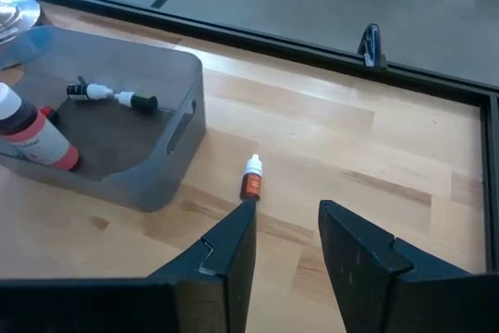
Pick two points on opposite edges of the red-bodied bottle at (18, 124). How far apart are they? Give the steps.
True size ≈ 3.5 cm
Opposite edges: (6, 140), (33, 106)
Size in the image = √((33 - 6)² + (140 - 106)²) = 43 px
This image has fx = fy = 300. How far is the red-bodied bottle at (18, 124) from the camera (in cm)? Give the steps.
Depth = focal length × true size / size in the image = 300 × 3.5 / 43 = 24.4 cm
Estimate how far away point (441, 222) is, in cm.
27.7
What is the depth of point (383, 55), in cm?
35.9
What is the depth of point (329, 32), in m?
1.577
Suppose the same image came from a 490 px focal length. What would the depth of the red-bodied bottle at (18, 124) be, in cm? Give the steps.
Depth = focal length × true size / size in the image = 490 × 3.5 / 43 = 39.9 cm
